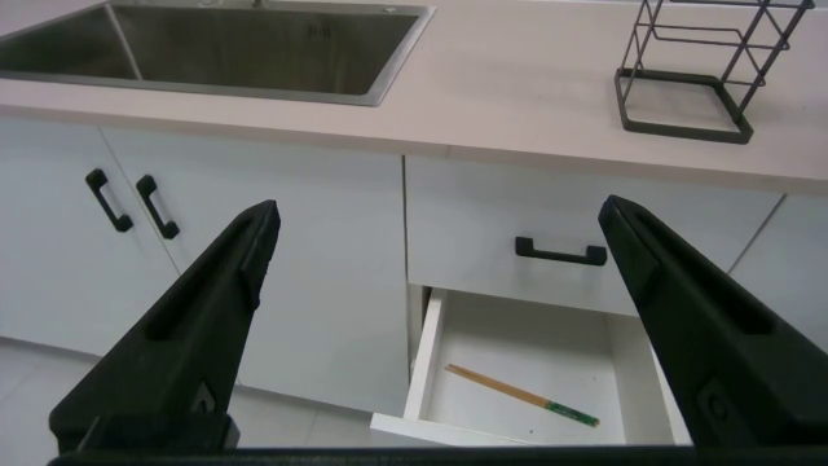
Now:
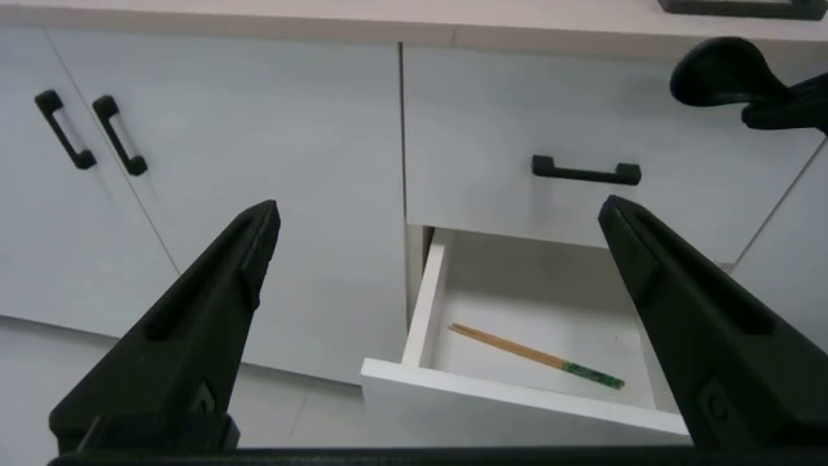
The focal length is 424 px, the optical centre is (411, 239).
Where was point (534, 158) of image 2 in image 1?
[517, 239]
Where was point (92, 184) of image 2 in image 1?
[128, 242]
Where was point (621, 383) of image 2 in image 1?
[596, 422]
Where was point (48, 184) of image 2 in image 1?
[88, 240]
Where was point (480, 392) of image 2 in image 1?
[469, 445]
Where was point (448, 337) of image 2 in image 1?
[444, 377]
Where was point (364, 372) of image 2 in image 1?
[373, 426]
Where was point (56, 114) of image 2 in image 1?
[102, 189]
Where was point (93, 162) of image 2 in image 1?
[131, 225]
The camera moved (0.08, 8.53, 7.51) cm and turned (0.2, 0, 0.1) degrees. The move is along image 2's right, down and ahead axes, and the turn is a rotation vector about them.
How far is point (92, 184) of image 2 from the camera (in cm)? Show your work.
Same point in image 1: (128, 242)
Lens distortion: small
Without the rotation = (128, 242) rotated by (-0.2, 0, -0.1) degrees = (128, 244)
Disparity in y = 244 - 184 = 60 px
Pixels from centre = 244 - 239 = 5 px
Depth = (focal length × move down - pixels from centre × move ahead) / disparity = (424 × 8.53 - 5 × 7.51) / 60 = (3616.72 - 37.55) / 60 = 3579.17 / 60 = 59.7 cm
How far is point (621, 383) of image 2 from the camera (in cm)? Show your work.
Same point in image 1: (596, 422)
Lens distortion: small
Without the rotation = (596, 422) rotated by (-0.2, 0, -0.1) degrees = (597, 423)
Disparity in y = 423 - 383 = 40 px
Pixels from centre = 423 - 239 = 184 px
Depth = (focal length × move down - pixels from centre × move ahead) / disparity = (424 × 8.53 - 184 × 7.51) / 40 = (3616.72 - 1381.84) / 40 = 2234.88 / 40 = 55.9 cm
